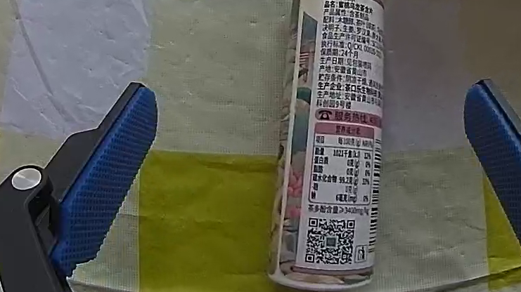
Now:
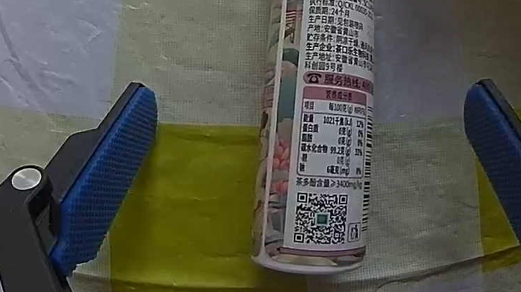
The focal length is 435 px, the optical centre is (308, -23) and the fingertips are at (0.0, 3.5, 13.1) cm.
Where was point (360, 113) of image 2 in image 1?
[368, 146]
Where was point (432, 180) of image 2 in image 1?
[440, 203]
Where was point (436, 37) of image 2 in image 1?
[445, 69]
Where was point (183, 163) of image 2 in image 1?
[207, 188]
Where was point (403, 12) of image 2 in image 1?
[413, 47]
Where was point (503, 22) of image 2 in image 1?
[512, 51]
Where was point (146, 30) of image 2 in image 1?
[173, 68]
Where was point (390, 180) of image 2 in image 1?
[400, 204]
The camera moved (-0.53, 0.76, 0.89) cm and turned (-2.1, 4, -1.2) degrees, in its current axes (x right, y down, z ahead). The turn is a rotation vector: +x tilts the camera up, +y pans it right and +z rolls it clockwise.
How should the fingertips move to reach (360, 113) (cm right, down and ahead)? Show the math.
Same point in image 1: (368, 146)
Lens distortion: noticeable, but triangulation still works here
Corrected for the turn = (368, 146) rotated by (2.1, -4, 1.2) degrees = (333, 128)
Parallax in x = 333 - 360 = -27 px
Pixels from centre = 333 - 308 = 25 px
Depth = (focal length * move right - pixels from centre * move ahead) / parallax = (435 * (-0.53) - 25 * 0.89) / (-27) = (-230.55 - 22.25) / (-27) = -252.8 / (-27) = 9.4 cm
Right of the camera ~ 1.2 cm
Down from the camera ~ 3.1 cm
From the fingertips = (right, down, depth) - fingertips = (1.2, 3.1, 9.4) - (0.0, 3.5, 13.1) = (1.2, -0.4, -3.7) cm
If I closed now, would that point be between the fingertips? maybe
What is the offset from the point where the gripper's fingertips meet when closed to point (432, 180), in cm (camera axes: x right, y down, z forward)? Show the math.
Same point in image 1: (440, 203)
Lens distortion: too large to triangulate
Depth by eye ~ 12.0 cm
Right of the camera ~ 3.8 cm
Down from the camera ~ 6.3 cm
From the fingertips = (right, down, depth) - fingertips = (3.8, 6.3, 12.0) - (0.0, 3.5, 13.1) = (3.8, 2.8, -1.1) cm
If I closed now, would that point be between the fingertips? no
